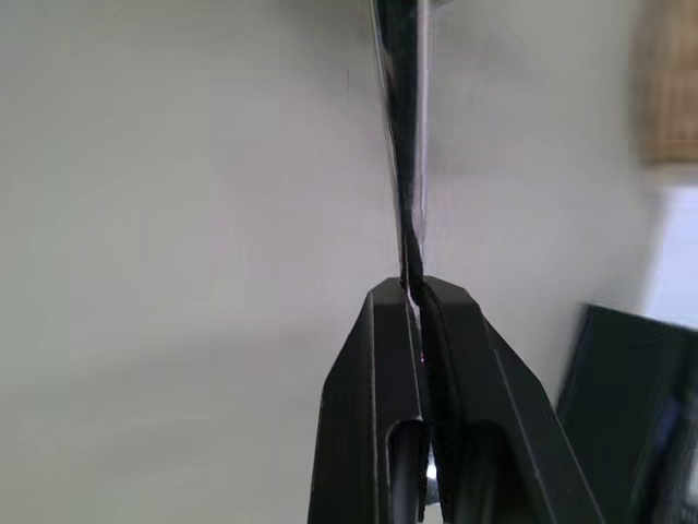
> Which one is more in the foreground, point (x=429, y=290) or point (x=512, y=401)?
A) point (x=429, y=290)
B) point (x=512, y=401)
B)
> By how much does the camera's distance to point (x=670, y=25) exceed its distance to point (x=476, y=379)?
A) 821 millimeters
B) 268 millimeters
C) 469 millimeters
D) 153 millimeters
B)
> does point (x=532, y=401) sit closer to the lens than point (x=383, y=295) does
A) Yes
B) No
A)
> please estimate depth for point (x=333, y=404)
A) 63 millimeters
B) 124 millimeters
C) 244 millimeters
A)
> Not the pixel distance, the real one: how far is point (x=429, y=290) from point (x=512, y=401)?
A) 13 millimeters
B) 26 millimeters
B)
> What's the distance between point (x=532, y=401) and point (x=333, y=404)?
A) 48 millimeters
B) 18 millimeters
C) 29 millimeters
C)
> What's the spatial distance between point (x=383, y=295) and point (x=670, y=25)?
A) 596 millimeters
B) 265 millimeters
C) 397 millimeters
C)
